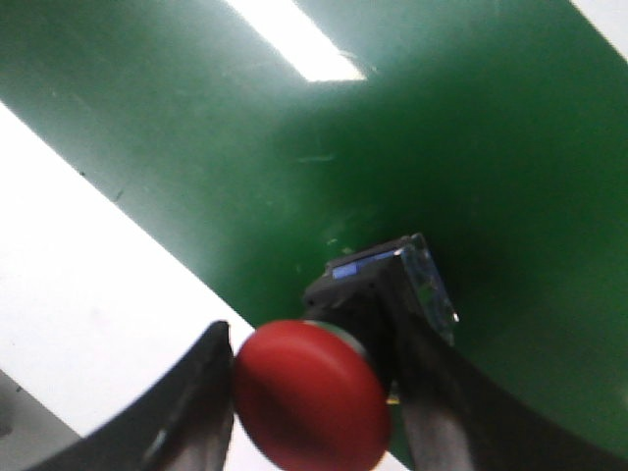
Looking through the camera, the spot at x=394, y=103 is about 156 millimeters away.
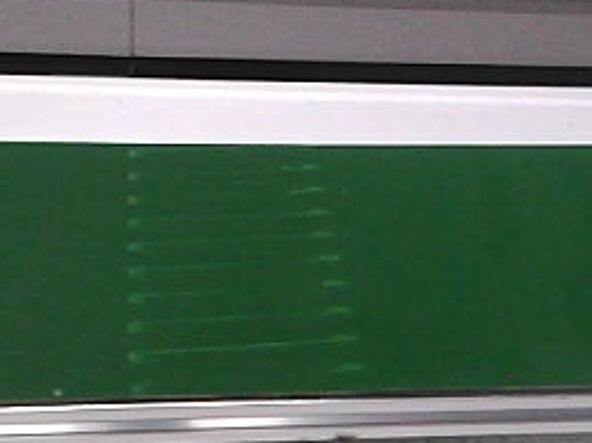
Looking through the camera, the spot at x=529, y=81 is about 683 millimeters away.
